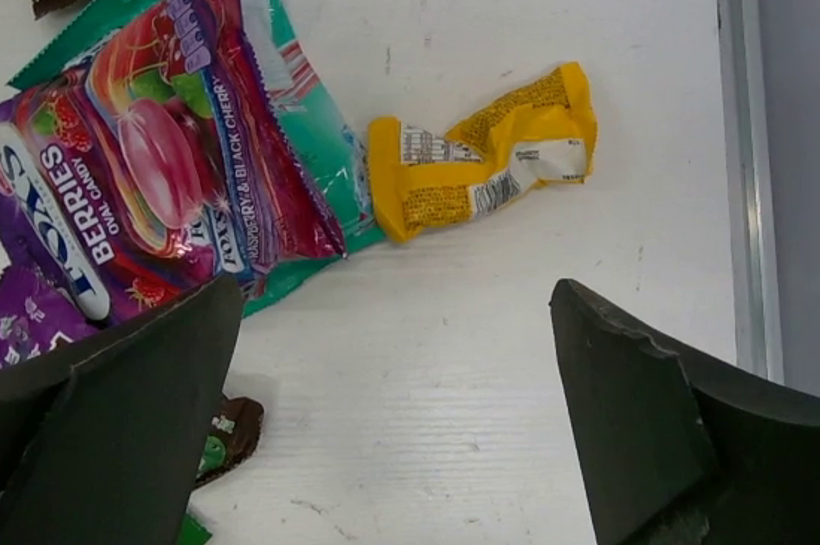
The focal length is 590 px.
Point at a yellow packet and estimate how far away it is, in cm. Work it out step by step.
Position in the image: (533, 137)
Edges: (372, 185), (595, 120)
Span in the image = √((595 - 372)² + (185 - 120)²) = 232 px
Actual span ≈ 11.4 cm
Depth = focal length · actual span / span in the image = 590 · 11.4 / 232 = 29.0 cm
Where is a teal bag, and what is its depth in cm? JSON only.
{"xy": [327, 148], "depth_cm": 27.0}
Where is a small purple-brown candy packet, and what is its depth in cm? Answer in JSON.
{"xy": [29, 319], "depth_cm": 25.3}
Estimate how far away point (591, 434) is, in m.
0.118
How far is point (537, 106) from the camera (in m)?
0.285
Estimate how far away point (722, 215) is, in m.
0.318
